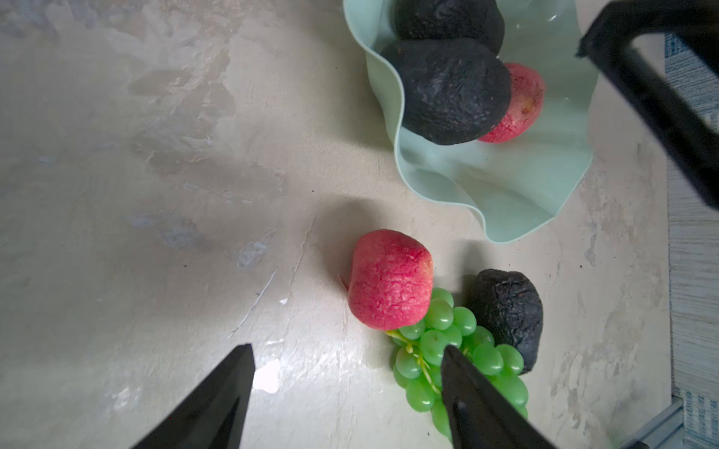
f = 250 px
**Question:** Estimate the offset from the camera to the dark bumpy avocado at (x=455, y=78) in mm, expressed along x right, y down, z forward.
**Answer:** (66, -79, 152)

